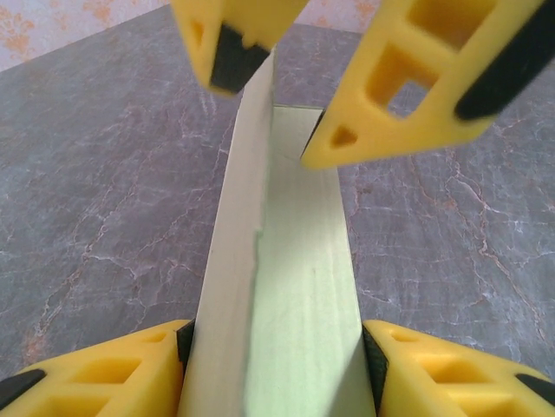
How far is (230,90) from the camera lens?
0.092 metres

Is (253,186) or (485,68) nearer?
(485,68)

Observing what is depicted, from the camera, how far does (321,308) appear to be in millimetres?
83

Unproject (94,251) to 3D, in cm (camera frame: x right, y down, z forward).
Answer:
(-12.0, 2.8, 22.7)

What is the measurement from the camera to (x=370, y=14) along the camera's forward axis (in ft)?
1.816

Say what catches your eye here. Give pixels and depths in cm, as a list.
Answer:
- box (294, 294): 8.4 cm

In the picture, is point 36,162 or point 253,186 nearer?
point 253,186

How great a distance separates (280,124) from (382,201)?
0.547 feet

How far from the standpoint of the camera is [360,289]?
8.16 inches

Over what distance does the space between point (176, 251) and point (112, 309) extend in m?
0.052

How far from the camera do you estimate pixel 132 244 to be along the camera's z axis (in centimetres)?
23.2

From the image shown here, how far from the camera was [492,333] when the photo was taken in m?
0.188

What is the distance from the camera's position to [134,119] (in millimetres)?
346

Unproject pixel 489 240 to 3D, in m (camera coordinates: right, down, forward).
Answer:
(0.150, 0.021, 0.235)

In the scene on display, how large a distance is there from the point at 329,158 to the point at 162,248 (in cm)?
18.2

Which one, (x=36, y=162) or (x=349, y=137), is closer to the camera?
(x=349, y=137)

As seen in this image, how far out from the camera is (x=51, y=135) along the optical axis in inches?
12.76

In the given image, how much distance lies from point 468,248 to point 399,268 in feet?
0.177
